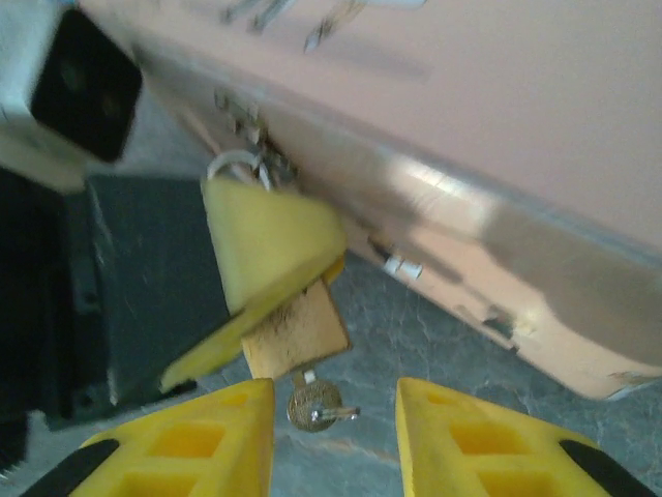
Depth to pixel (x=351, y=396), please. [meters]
0.198 m

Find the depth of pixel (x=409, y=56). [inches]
3.7 in

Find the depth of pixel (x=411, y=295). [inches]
7.9 in

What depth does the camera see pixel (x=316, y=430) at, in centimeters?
11.5 cm

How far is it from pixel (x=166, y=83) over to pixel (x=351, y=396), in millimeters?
158 mm

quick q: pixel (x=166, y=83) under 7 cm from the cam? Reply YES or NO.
NO

